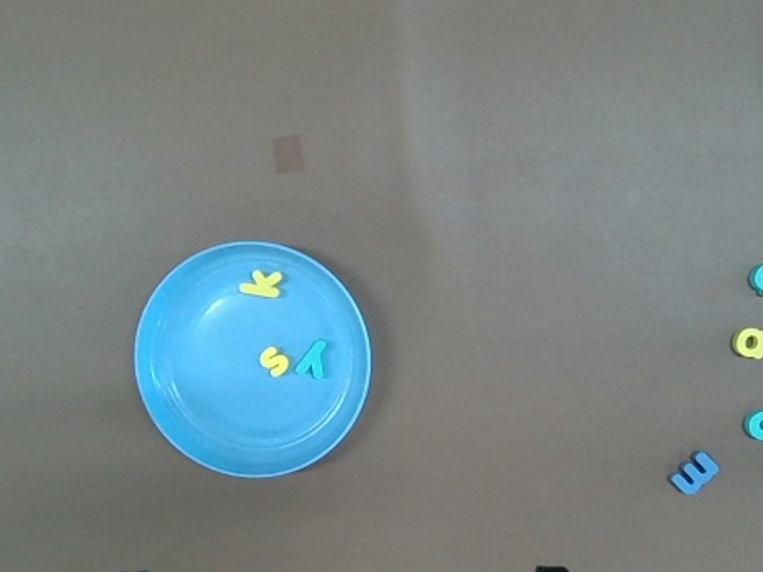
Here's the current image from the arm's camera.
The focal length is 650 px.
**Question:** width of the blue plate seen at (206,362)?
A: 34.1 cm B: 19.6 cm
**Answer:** B

